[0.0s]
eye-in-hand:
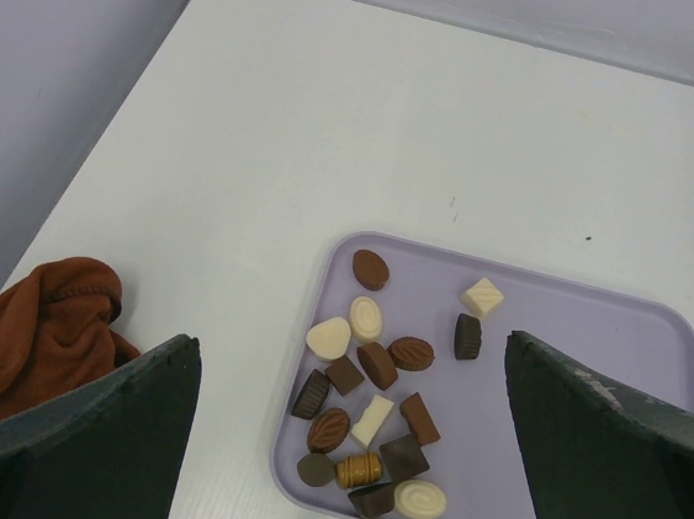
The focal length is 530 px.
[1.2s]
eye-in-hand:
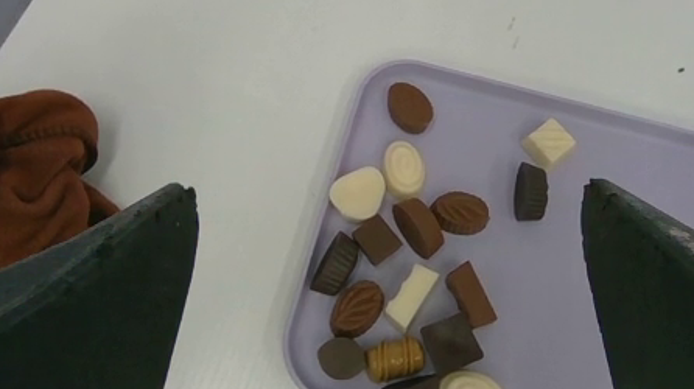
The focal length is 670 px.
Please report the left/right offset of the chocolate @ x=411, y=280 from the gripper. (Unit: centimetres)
1.1 cm right.
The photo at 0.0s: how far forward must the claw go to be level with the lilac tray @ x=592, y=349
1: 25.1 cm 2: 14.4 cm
2
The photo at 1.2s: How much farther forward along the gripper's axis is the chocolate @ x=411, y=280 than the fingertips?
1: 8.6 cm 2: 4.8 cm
1
